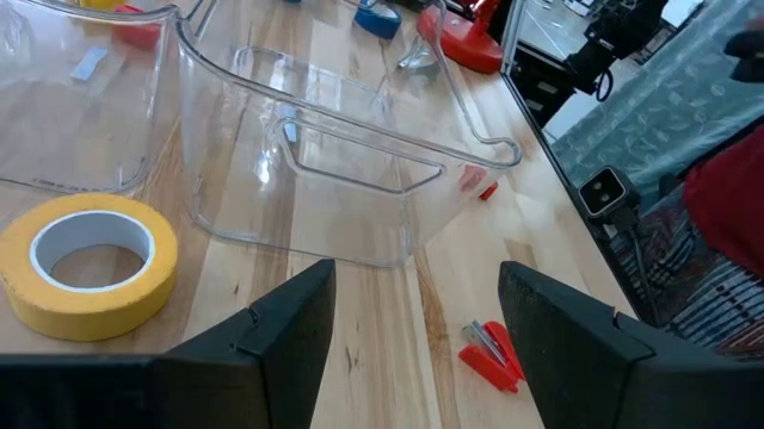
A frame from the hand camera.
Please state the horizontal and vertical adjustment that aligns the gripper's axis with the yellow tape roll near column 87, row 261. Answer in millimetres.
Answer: Left by 155mm and down by 28mm
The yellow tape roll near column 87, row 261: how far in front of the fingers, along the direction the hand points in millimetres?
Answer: 70mm
